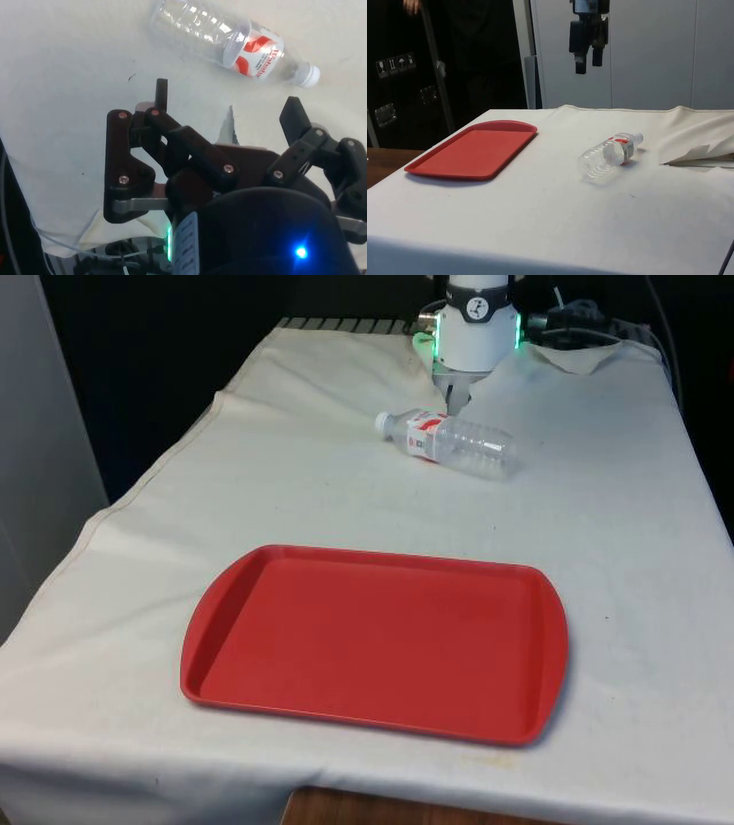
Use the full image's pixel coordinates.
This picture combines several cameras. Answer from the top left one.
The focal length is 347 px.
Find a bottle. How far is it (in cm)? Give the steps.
Position in the image: (230, 37)
Edge pixels: (152, 13), (320, 72)
Size in the image = √((320 - 152)² + (72 - 13)²) = 178 px
Physical size ≈ 23.2 cm
Distance from the camera = focal length × physical size / size in the image = 347 × 23.2 / 178 = 45.2 cm
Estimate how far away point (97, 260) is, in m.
0.760
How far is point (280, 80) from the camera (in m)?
0.506
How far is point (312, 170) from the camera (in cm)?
60.6
